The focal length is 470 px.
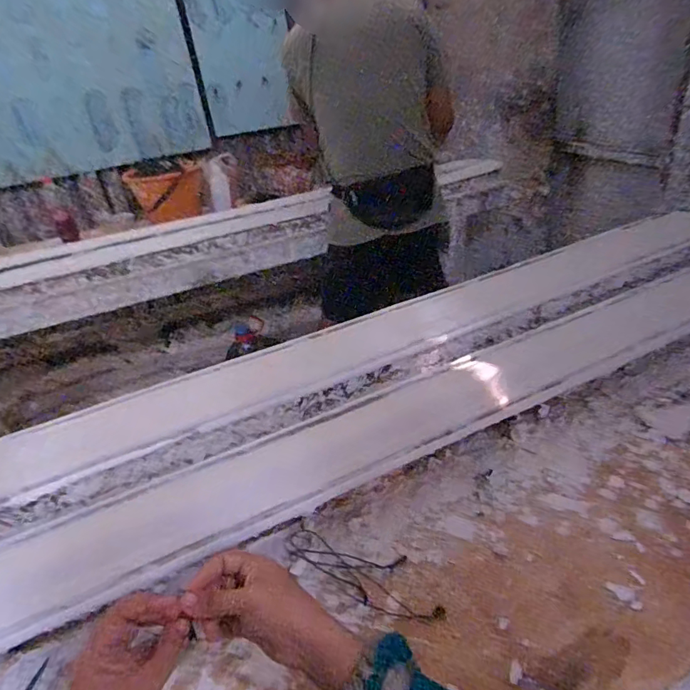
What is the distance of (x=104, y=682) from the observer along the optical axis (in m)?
0.333

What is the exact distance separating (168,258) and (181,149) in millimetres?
1037

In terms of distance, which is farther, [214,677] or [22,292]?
[22,292]

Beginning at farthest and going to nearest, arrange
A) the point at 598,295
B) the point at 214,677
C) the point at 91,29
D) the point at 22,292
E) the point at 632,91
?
the point at 91,29 > the point at 632,91 > the point at 22,292 > the point at 598,295 > the point at 214,677

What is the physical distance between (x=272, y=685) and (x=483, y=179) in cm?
175.5

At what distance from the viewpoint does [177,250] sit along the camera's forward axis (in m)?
1.407

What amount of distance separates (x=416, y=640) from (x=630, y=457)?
1.136 ft

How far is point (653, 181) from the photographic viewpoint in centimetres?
155.6

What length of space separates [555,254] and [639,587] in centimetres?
70.0

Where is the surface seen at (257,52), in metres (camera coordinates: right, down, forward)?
(-0.404, -1.355, 2.154)

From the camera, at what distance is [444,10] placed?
2158mm

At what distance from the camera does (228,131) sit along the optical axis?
7.250 ft

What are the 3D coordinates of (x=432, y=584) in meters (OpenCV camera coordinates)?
(0.089, 0.245, 0.477)

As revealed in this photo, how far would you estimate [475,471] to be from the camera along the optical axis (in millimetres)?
582

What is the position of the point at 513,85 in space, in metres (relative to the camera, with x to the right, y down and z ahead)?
(0.711, -1.098, 1.969)

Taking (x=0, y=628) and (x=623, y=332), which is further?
(x=623, y=332)

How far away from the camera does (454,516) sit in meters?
0.540

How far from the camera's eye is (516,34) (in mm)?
1902

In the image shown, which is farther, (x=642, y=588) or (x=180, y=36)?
(x=180, y=36)

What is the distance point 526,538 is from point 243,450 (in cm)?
34.7

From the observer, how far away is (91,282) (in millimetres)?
1363

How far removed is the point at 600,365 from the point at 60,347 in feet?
7.851

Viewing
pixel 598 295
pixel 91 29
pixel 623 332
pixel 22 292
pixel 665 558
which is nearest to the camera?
pixel 665 558
